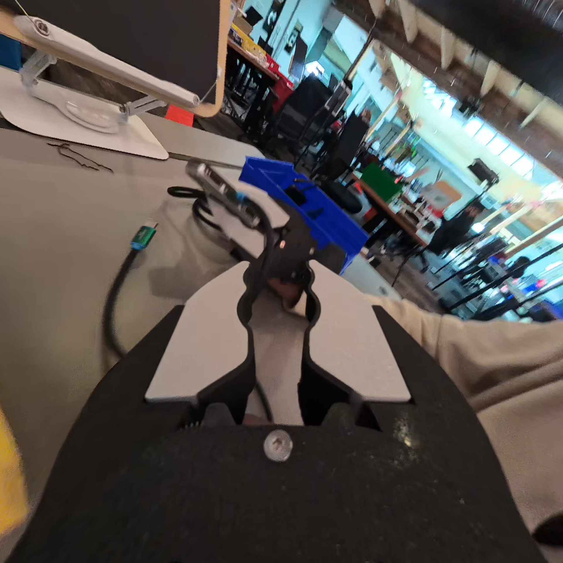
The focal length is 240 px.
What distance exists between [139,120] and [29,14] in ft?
0.92

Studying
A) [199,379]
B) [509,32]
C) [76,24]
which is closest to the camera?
[199,379]

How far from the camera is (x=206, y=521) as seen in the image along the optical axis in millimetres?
40

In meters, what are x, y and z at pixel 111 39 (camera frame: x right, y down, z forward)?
(-0.212, -0.301, 0.294)

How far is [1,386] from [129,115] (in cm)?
51.2

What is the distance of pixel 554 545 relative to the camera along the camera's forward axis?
21.1 cm

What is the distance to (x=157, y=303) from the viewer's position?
273mm

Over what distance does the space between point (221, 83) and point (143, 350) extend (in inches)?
21.36

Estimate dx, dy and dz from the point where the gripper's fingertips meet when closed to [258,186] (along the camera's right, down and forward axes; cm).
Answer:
(-4.5, -17.8, 32.4)

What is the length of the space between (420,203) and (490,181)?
578mm

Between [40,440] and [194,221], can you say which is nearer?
[40,440]

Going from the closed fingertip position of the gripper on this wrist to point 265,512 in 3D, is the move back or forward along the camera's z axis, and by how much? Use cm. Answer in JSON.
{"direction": "back", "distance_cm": 10.3}

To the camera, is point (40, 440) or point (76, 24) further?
point (76, 24)

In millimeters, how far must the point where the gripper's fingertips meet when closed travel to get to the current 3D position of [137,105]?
517

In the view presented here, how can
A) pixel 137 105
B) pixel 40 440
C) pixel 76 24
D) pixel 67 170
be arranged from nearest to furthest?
pixel 40 440 → pixel 76 24 → pixel 67 170 → pixel 137 105

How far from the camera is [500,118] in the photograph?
4.62 m

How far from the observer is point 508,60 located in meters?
2.90

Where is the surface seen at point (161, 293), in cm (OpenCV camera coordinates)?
(-14.5, 1.4, 28.5)

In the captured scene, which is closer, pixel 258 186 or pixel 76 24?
pixel 76 24

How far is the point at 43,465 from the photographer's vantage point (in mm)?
156

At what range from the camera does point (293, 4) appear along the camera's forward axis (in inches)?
185.56

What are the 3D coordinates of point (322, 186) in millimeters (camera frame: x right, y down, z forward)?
(374, -874, 2176)

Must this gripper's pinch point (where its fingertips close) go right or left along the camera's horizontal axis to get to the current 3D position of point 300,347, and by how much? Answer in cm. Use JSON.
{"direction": "right", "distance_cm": 2.9}

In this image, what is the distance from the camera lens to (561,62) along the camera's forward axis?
2.60m

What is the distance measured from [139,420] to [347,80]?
4.05 m

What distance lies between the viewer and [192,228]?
1.285 feet

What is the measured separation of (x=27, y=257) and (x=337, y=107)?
371.9cm
